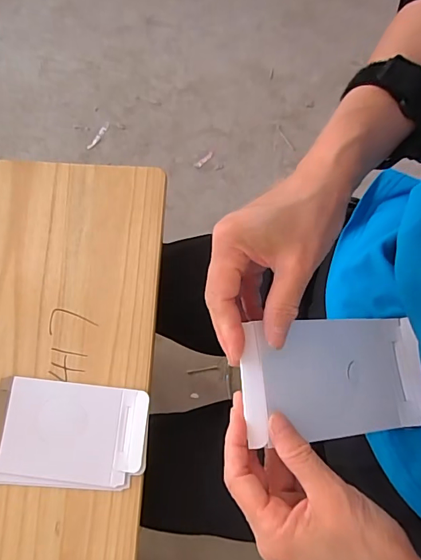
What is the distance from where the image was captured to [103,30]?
3.763 feet

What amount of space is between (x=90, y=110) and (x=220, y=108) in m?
0.350

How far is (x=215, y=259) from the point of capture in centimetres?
28.0

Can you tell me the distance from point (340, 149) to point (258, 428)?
0.609 ft

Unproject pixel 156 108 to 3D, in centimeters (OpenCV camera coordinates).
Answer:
(-14.1, -44.0, 109.1)

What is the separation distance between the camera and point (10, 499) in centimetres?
41.6

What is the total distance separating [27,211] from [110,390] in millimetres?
243

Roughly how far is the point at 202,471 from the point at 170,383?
40.1 centimetres

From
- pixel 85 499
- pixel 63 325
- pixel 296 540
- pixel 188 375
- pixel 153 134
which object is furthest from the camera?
pixel 153 134

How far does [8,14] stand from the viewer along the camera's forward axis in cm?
113.1

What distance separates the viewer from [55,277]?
0.488 meters

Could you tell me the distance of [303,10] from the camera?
1172mm

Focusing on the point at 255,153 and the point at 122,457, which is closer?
the point at 122,457

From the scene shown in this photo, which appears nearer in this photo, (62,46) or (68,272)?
(68,272)

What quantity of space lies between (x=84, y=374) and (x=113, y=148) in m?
0.748

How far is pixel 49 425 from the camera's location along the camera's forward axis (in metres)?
0.433

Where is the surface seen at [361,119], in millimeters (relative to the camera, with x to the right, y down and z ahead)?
(93, -100, 278)

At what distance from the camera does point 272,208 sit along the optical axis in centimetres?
26.9

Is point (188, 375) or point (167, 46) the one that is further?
point (167, 46)

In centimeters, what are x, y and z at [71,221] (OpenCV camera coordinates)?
(-17.3, -7.2, 51.2)

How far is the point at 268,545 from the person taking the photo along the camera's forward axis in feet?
0.803

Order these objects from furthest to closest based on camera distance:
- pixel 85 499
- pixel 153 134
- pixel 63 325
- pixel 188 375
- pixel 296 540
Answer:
pixel 153 134 → pixel 188 375 → pixel 63 325 → pixel 85 499 → pixel 296 540

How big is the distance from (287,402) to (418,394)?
0.123 m
